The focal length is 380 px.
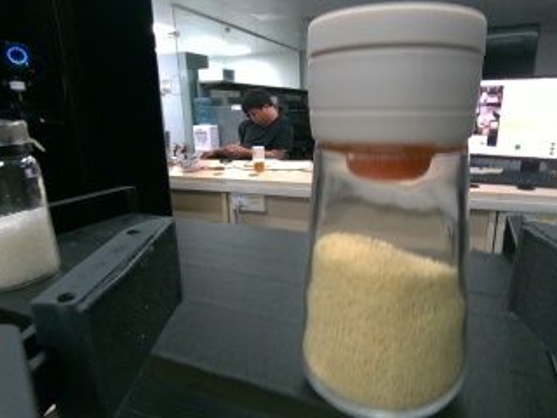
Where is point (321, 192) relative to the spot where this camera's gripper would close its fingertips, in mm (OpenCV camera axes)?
(-3, -12, 19)

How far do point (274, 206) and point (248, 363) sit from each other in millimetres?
1455

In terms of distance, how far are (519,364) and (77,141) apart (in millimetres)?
1465

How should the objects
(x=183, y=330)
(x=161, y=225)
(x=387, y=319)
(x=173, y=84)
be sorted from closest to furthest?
(x=161, y=225), (x=387, y=319), (x=183, y=330), (x=173, y=84)

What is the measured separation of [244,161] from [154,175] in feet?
3.421

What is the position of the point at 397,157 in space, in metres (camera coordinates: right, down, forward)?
(0.036, -0.015, 0.111)

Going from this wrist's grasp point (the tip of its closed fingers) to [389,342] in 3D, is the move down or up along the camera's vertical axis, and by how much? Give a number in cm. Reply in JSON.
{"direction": "down", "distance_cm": 3.6}

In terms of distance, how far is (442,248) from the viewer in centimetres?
11.8

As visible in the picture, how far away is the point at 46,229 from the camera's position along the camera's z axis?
25.6 cm

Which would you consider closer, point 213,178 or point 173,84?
point 213,178

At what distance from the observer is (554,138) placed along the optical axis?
156.1 cm

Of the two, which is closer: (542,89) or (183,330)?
(183,330)

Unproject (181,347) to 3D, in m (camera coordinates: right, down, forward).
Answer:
(-0.045, 0.064, 0.180)

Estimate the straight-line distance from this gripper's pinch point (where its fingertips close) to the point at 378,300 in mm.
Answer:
27

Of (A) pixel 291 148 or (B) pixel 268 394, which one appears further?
(A) pixel 291 148

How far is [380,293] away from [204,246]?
22.3 cm

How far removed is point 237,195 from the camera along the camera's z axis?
169.3 centimetres

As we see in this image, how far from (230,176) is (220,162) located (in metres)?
0.569

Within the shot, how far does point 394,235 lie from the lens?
117 mm

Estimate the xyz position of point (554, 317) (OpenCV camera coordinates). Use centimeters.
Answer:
(5.9, 2.3, 7.7)

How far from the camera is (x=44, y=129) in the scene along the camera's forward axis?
133.8 cm

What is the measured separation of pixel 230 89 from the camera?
16.284ft

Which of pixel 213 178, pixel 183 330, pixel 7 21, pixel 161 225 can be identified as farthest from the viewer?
pixel 213 178

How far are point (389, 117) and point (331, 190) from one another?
0.100 feet

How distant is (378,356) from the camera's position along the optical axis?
0.121 metres

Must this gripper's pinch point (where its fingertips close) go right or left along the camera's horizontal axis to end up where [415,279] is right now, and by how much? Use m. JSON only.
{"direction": "right", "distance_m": 0.025}

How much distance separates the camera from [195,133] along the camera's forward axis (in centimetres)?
473.5
